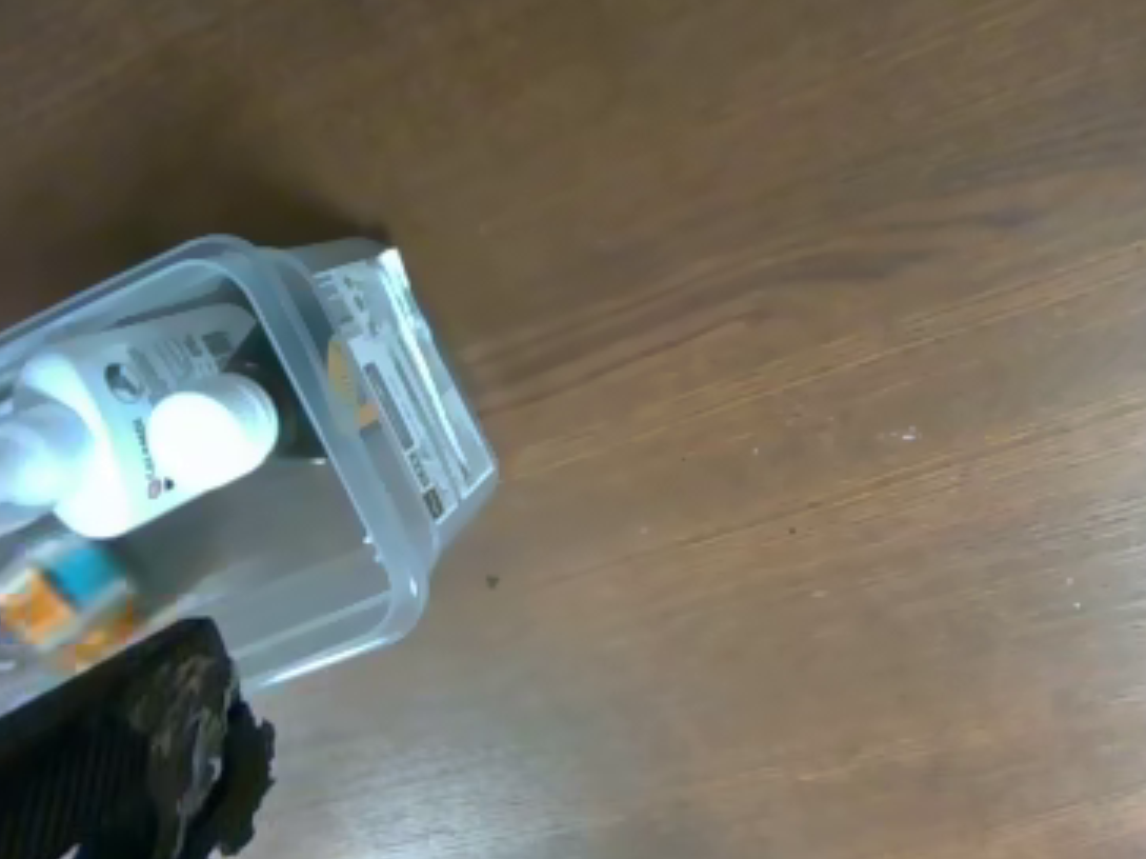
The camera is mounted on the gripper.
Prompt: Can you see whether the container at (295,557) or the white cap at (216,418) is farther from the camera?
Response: the container

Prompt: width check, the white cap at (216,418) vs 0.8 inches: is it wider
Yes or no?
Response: yes

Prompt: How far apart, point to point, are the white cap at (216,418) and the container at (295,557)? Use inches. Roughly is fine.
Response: 7 inches

